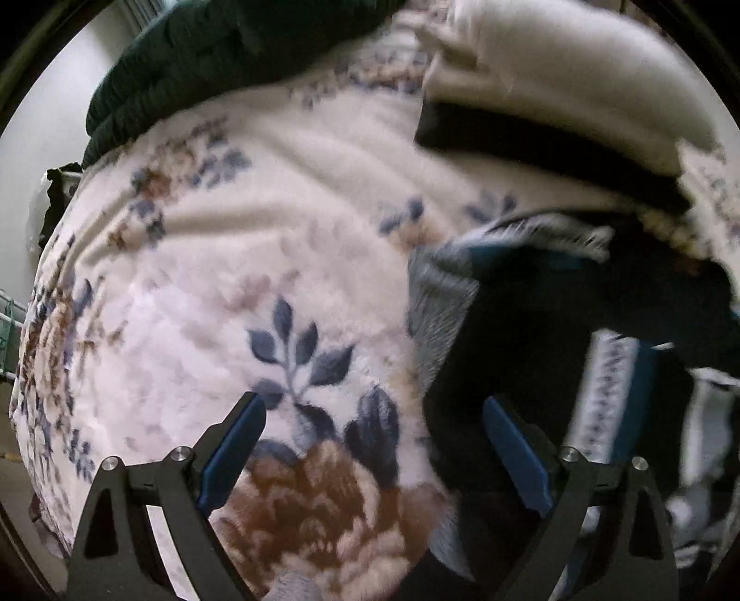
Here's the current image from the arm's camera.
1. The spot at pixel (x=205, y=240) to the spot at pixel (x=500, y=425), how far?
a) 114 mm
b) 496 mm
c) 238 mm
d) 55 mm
c) 238 mm
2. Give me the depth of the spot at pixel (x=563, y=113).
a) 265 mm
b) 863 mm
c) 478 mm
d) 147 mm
d) 147 mm
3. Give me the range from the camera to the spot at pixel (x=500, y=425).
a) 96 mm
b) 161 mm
a) 96 mm
